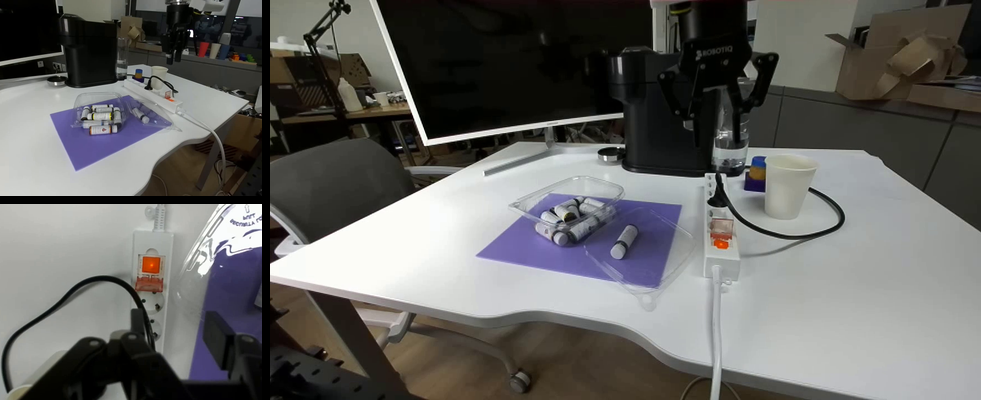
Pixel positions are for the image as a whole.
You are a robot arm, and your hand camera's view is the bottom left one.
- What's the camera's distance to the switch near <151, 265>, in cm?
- roughly 31.2 cm
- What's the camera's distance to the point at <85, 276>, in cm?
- roughly 36.2 cm
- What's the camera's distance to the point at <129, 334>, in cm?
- roughly 12.7 cm
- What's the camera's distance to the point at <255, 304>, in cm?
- roughly 34.2 cm
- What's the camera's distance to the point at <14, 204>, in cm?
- roughly 33.8 cm
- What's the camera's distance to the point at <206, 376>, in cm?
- roughly 39.8 cm
